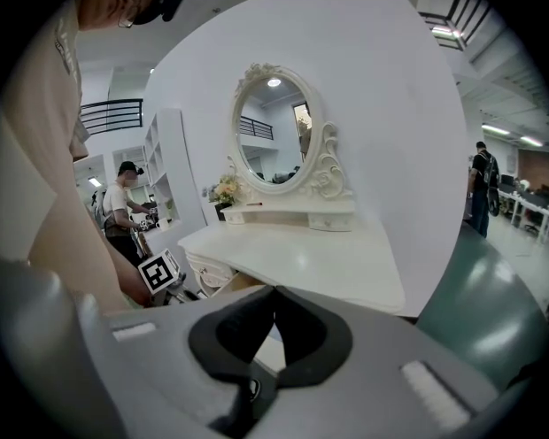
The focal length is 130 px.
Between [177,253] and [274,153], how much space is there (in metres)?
1.318

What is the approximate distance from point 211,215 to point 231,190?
25.93 inches

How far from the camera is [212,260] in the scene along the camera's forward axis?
20.41 inches

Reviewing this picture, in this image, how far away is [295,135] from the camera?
0.588 metres

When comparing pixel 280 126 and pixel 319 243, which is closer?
pixel 319 243

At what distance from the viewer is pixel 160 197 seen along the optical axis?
5.023 ft

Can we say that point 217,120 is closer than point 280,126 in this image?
No

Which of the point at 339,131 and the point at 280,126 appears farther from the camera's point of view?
the point at 280,126

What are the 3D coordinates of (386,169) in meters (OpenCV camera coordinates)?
(0.459, -0.204, 0.434)

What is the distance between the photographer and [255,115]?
2.142 ft

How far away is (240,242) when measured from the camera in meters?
0.587

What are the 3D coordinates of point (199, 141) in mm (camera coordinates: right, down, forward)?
(-671, -703, 1006)

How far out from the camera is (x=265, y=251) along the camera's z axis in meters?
0.479

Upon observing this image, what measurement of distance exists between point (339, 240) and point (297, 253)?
16.3 centimetres

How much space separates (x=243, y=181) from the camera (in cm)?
82.0

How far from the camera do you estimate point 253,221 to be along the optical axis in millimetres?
806

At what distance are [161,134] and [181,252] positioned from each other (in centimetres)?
122.5

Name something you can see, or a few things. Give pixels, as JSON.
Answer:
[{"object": "oval mirror", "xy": [275, 136]}]
